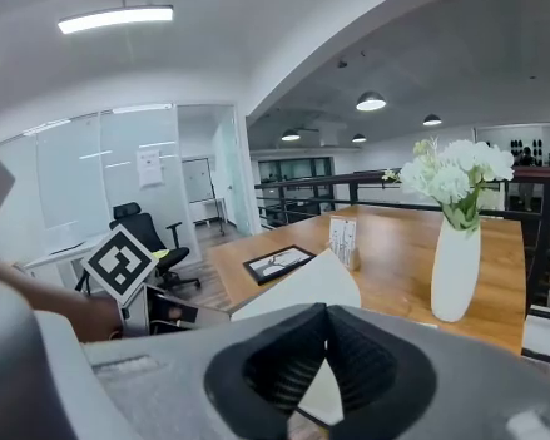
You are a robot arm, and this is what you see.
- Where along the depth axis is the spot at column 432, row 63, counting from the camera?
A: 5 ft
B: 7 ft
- B
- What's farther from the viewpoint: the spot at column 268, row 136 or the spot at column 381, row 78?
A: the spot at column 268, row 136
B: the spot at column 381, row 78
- A
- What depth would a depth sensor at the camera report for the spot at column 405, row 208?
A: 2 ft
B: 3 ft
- B
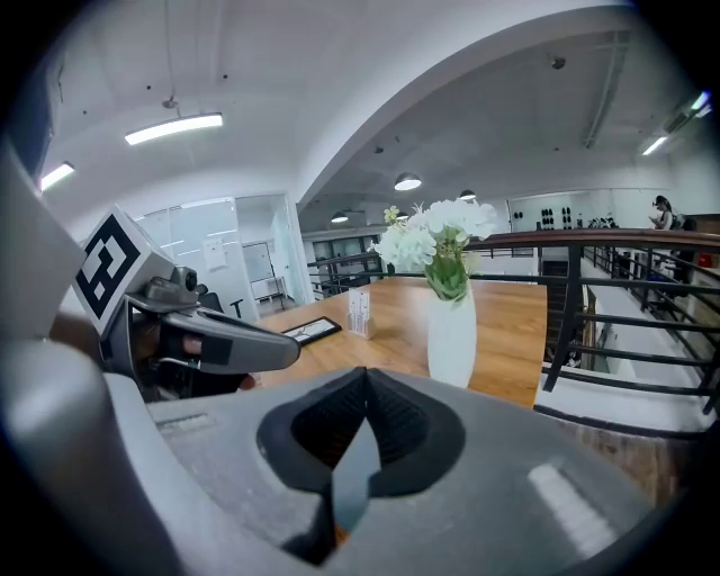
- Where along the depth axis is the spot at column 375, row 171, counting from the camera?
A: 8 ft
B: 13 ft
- B
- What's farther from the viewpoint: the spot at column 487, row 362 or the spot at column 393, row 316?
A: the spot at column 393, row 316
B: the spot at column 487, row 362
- A
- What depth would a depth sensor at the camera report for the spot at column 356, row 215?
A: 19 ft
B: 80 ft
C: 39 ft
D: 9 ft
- A
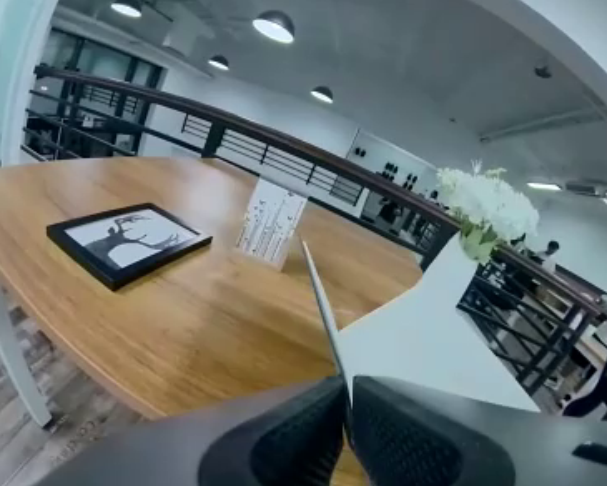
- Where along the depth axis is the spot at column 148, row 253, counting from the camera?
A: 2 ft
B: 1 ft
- B
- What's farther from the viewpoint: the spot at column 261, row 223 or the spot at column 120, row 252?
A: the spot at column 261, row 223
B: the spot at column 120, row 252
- A
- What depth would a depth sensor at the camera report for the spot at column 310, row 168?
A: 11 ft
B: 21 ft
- B
